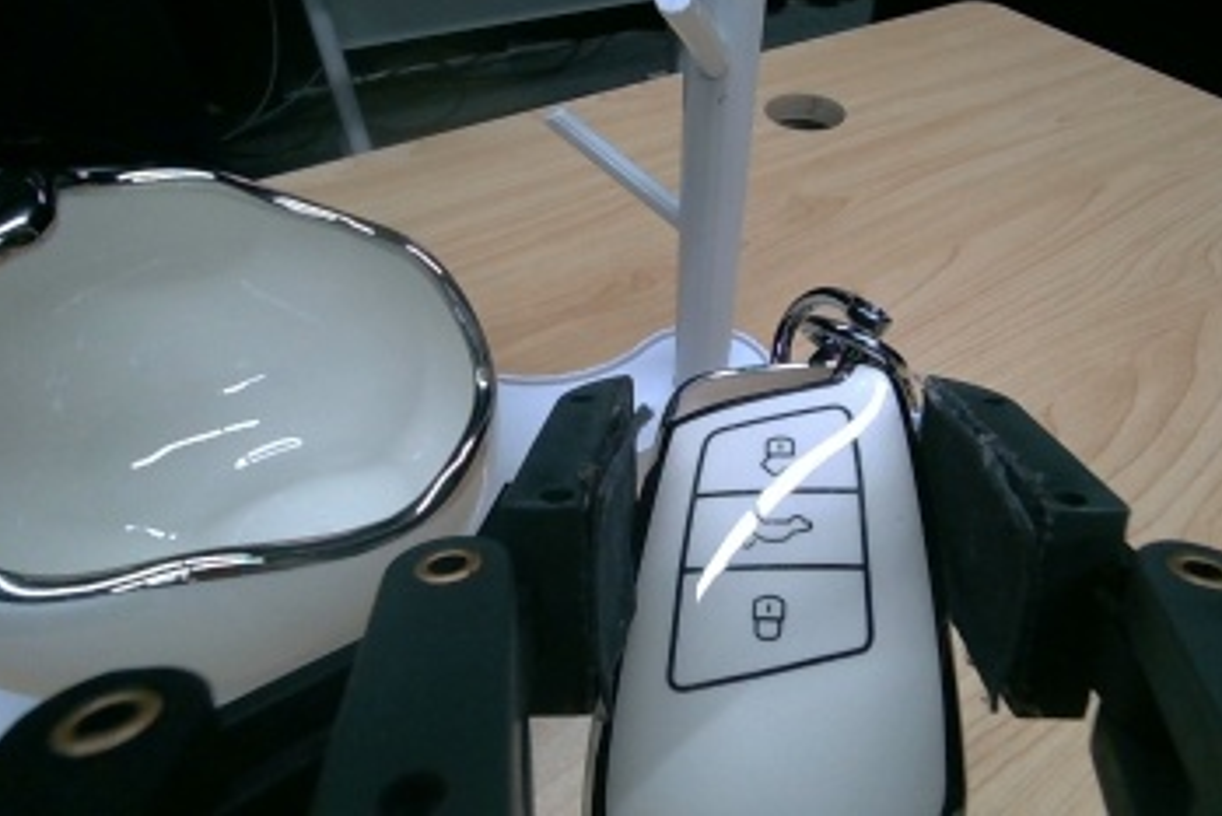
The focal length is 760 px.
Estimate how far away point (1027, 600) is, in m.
0.075
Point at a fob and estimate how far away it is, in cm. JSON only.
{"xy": [782, 705], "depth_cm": 7.8}
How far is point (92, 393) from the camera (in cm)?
20.1
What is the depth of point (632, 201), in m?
0.392
